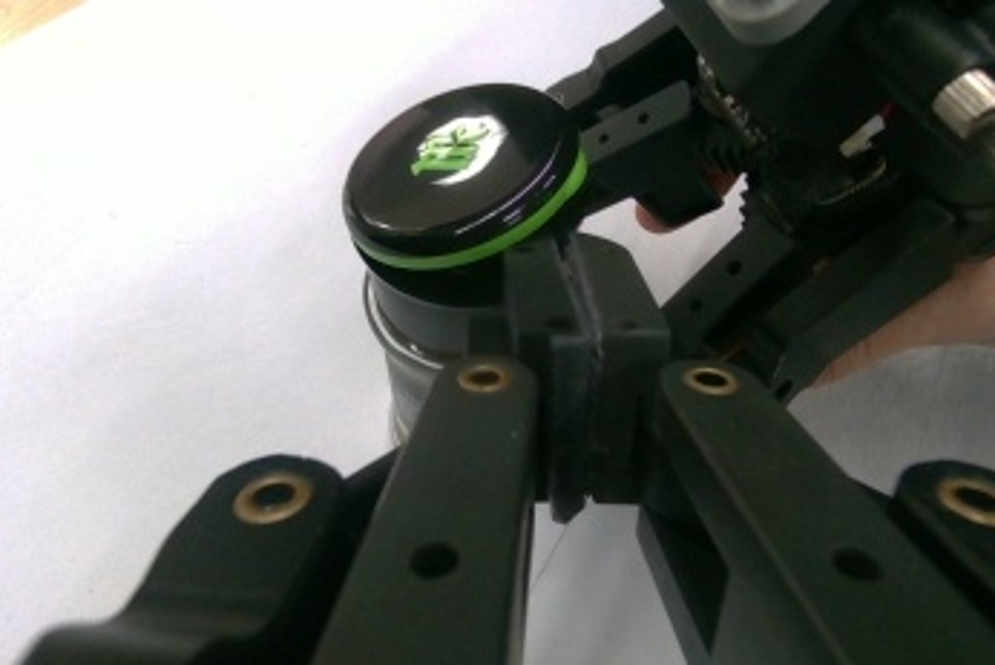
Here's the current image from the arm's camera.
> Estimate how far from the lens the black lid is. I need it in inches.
about 4.1in
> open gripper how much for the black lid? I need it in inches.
about 1.6in
